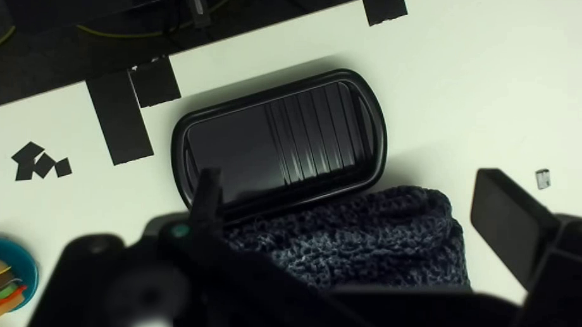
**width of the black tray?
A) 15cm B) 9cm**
A

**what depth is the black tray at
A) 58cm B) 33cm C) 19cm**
A

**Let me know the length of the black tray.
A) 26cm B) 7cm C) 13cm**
A

